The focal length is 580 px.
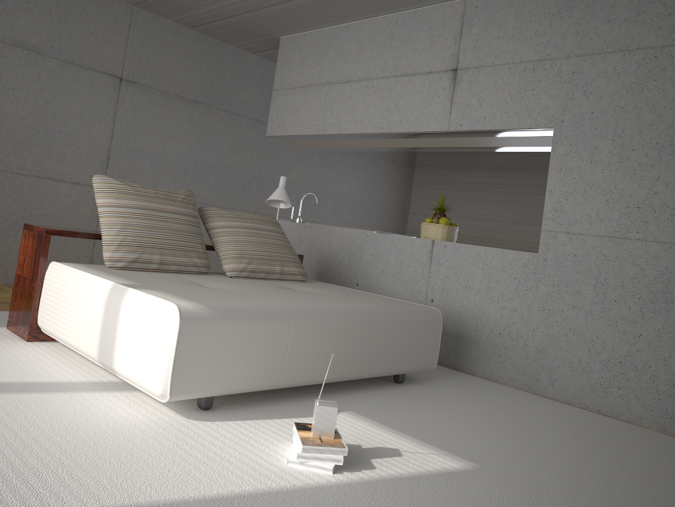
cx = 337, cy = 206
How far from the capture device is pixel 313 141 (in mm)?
6672

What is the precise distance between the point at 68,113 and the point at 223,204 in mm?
2174

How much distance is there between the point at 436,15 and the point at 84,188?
402 centimetres

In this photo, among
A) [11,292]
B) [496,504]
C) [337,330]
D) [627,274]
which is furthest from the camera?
[11,292]

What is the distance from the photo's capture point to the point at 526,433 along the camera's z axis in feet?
10.5

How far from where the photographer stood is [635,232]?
390 cm

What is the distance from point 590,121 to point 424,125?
1.47 m

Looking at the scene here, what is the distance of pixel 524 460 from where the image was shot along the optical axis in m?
2.77

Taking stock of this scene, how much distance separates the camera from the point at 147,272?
12.5 feet

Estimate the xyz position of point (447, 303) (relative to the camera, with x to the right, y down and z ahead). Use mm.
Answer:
(909, 799, 4828)

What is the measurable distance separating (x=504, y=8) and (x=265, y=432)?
3.84 metres

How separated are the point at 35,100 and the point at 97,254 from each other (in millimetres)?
1714

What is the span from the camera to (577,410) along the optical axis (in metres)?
3.89

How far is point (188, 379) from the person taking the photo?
2.65m

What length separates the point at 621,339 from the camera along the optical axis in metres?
3.87

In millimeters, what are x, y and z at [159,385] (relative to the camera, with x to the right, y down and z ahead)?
(-792, 794, 2596)

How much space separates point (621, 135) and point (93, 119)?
5098mm

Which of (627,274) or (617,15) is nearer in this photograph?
(627,274)

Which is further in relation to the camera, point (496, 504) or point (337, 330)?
point (337, 330)

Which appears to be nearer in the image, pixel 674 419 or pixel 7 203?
pixel 674 419

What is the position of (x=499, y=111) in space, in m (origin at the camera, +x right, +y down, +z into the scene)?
(1.32, -0.77, 4.73)

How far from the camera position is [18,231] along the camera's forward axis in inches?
228

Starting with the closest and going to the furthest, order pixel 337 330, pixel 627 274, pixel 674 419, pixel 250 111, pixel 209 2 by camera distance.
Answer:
pixel 337 330 → pixel 674 419 → pixel 627 274 → pixel 209 2 → pixel 250 111
